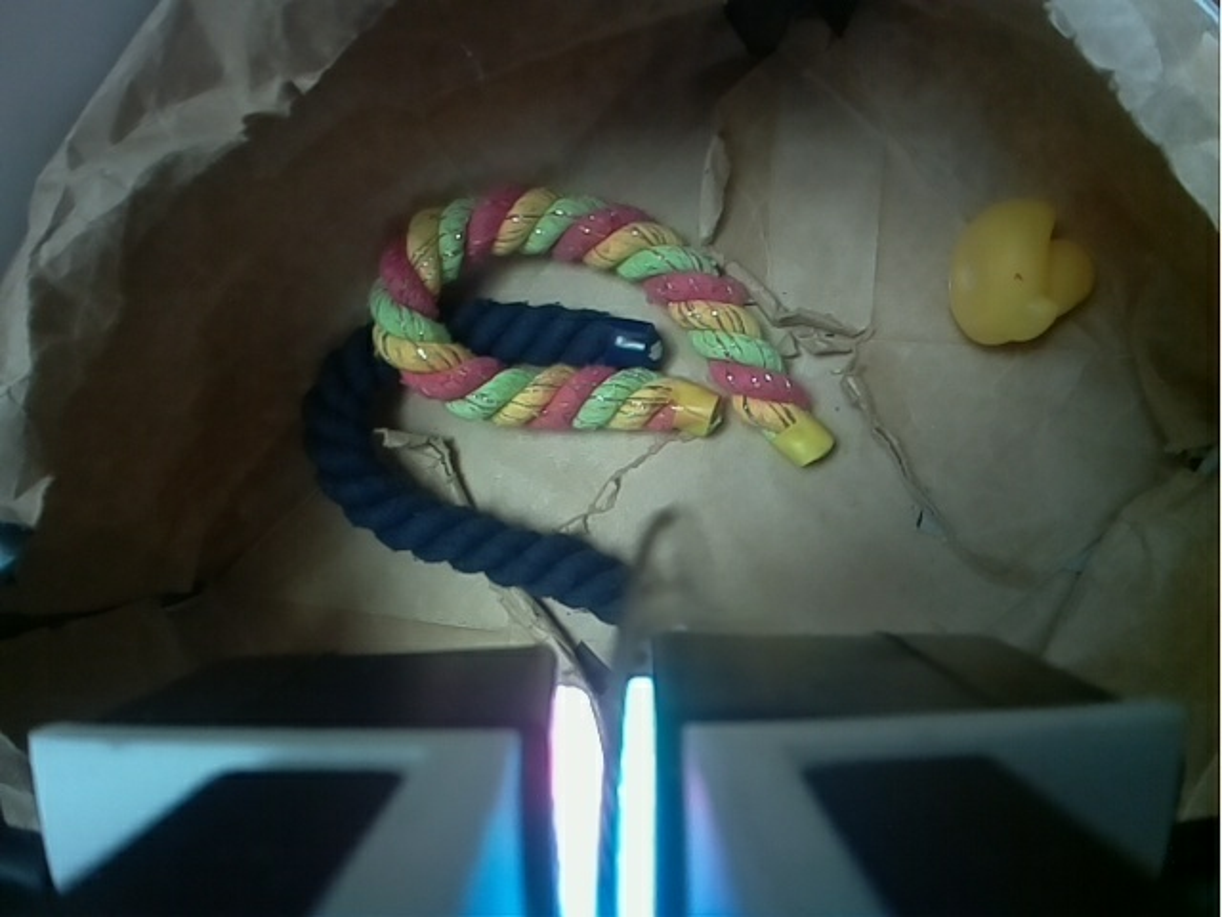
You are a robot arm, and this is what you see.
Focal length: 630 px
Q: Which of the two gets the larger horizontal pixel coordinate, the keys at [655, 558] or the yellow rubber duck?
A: the yellow rubber duck
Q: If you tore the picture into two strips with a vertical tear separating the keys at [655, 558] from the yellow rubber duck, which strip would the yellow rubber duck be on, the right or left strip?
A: right
